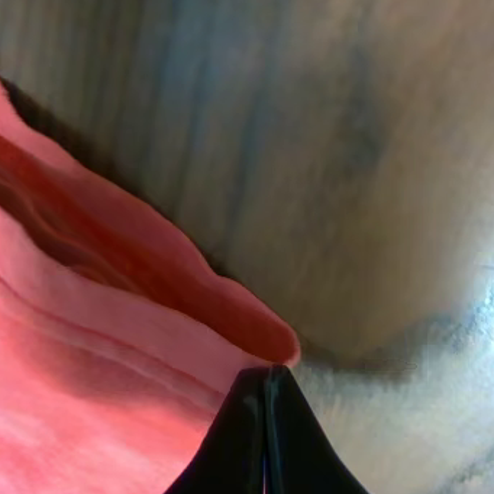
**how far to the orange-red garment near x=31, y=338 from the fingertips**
54 millimeters

